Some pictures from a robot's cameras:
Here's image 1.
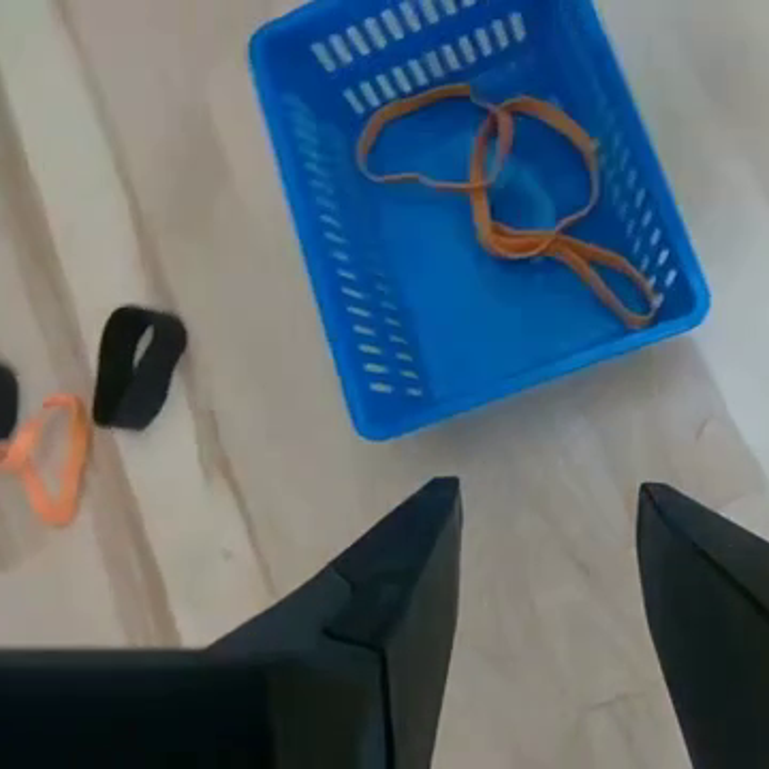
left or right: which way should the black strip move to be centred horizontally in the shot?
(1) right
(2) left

1

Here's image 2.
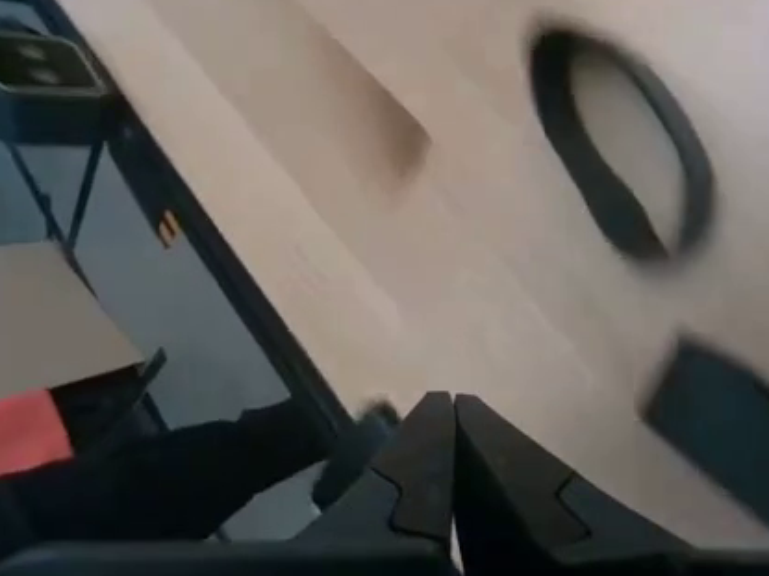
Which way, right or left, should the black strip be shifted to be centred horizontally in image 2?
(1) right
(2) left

2

